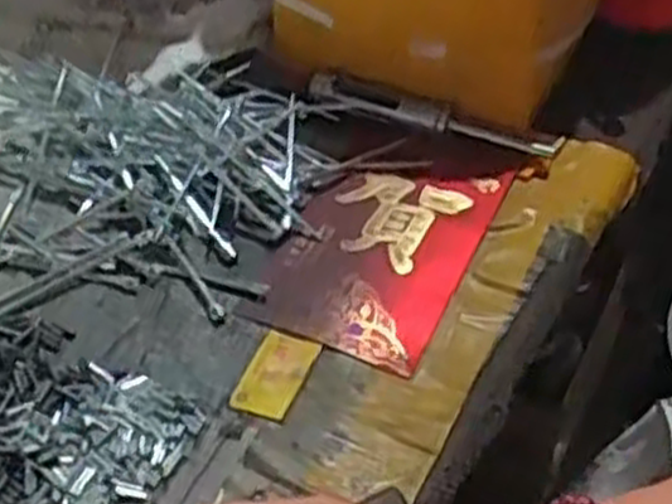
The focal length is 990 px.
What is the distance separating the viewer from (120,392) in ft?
1.344

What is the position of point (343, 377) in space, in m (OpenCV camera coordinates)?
(0.003, 0.054, 0.423)

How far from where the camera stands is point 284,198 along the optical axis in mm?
486

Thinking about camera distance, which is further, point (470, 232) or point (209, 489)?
point (470, 232)

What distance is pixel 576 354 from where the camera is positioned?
2.787ft

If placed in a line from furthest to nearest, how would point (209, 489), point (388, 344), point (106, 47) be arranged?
point (106, 47) > point (388, 344) > point (209, 489)

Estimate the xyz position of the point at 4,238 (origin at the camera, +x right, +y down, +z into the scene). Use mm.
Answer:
(-154, -6, 468)

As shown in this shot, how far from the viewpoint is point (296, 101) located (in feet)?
1.773

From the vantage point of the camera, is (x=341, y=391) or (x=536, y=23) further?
(x=536, y=23)

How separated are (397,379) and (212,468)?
0.287ft

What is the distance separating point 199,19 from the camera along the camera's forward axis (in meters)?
0.608

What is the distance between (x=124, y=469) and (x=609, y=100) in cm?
44.8

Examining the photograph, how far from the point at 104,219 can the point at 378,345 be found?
14.9 centimetres

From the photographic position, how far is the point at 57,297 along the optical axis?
0.451 meters

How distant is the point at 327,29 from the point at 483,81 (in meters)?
0.090

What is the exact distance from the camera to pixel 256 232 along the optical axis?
0.483 metres

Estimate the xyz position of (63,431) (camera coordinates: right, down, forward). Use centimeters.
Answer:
(-10.7, 7.1, 39.2)

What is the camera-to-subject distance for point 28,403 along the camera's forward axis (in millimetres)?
401

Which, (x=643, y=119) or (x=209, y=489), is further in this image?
(x=643, y=119)

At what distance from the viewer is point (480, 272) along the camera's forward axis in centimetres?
46.8

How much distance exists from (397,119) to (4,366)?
240 mm

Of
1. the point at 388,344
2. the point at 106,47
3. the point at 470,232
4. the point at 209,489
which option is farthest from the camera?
the point at 106,47

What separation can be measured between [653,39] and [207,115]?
300 millimetres
